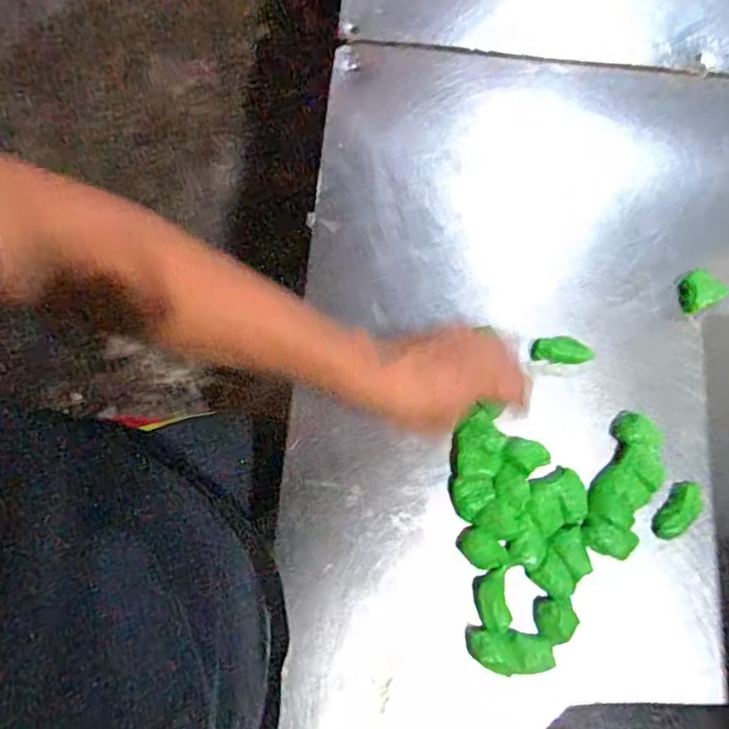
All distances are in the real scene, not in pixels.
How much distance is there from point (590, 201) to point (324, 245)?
0.931 ft

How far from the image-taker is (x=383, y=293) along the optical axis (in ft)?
1.94

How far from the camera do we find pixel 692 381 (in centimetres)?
56.4

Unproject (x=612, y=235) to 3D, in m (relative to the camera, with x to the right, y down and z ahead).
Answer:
(0.256, -0.132, 0.608)

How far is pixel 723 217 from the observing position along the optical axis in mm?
620

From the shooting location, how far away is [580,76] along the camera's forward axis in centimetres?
68.5

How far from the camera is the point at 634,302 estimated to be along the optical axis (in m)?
0.58

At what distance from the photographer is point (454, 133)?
64.0cm

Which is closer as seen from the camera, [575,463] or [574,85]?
[575,463]

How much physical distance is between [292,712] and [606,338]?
44.0 cm

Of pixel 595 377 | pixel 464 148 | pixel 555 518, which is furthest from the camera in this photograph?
pixel 464 148

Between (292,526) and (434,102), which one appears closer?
(292,526)

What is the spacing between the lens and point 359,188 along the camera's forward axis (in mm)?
624

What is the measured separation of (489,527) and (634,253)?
32.1 centimetres

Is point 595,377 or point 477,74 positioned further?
point 477,74

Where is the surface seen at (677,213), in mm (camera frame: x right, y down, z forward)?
(330, -158, 620)

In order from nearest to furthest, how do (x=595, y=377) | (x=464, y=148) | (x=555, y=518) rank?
(x=555, y=518)
(x=595, y=377)
(x=464, y=148)

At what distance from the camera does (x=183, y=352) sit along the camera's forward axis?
38.0 cm

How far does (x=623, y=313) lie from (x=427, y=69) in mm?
347

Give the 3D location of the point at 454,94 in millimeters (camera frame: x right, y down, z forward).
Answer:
(99, -294, 658)

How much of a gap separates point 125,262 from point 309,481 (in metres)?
0.26

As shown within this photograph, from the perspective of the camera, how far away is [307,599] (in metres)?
0.49

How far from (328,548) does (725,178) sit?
57.2 centimetres
